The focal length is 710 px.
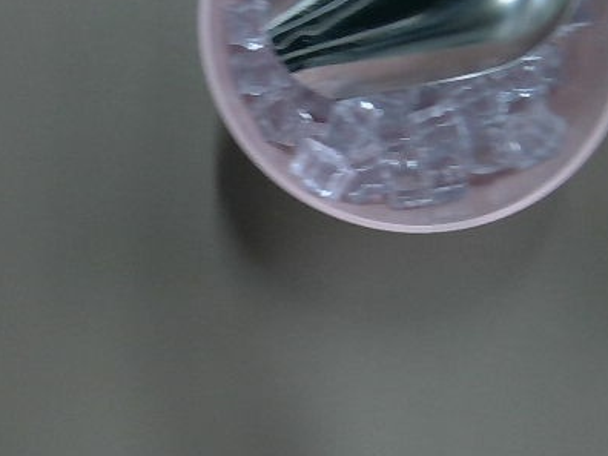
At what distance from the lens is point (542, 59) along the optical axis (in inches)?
14.67

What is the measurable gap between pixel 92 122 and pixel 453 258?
23.5 cm

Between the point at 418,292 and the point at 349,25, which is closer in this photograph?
the point at 349,25

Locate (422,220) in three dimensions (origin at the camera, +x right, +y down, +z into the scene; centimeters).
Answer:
(5.7, -0.4, 34.6)

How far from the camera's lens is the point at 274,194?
1.409 feet

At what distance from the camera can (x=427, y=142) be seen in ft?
1.230

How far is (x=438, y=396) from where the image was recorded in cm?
42.2

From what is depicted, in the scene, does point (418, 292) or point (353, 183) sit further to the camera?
point (418, 292)

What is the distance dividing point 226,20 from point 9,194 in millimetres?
181

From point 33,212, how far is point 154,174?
7.9cm

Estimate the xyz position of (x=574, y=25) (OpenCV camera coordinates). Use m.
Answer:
(0.138, -0.104, 0.369)

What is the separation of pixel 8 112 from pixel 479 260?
303 mm

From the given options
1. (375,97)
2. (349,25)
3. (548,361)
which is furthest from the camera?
(548,361)

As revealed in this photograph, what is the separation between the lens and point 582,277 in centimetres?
42.5

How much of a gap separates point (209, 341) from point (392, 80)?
0.188 meters

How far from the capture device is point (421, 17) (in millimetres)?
330

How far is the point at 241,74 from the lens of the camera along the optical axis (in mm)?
370

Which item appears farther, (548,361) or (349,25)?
(548,361)

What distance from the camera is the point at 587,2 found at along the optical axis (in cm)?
36.1

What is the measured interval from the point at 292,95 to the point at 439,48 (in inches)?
3.16

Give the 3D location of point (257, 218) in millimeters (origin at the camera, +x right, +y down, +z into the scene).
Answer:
(-28, -6, 429)

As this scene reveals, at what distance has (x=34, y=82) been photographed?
43.5 centimetres

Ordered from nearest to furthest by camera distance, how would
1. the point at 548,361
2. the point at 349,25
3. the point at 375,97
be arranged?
the point at 349,25 < the point at 375,97 < the point at 548,361
